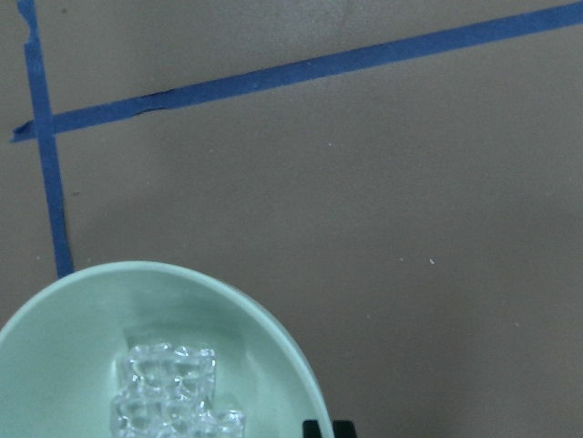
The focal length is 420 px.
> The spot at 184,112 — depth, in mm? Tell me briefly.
Relative to the camera, the spot at 184,112 sits at a depth of 211mm.
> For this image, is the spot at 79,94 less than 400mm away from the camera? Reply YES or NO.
YES.
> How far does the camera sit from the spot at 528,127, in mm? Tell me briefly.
Looking through the camera, the spot at 528,127 is about 195mm away.
